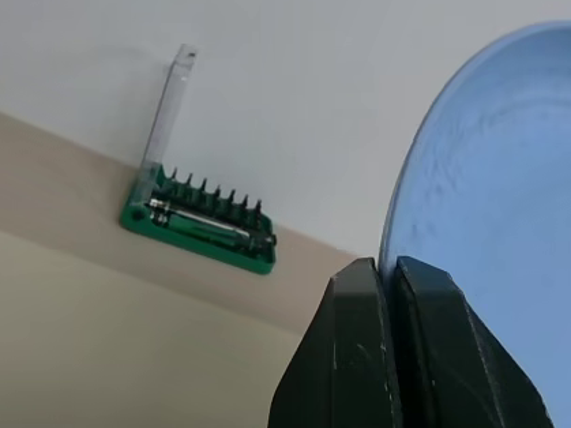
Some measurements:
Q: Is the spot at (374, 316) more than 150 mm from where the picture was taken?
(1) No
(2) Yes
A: (1) No
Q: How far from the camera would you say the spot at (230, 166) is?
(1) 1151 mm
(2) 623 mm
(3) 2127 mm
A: (2) 623 mm
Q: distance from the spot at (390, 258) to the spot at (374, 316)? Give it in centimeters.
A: 2.9 cm
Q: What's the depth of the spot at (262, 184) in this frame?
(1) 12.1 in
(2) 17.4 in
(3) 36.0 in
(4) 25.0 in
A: (4) 25.0 in
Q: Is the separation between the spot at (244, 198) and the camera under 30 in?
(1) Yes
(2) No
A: (1) Yes
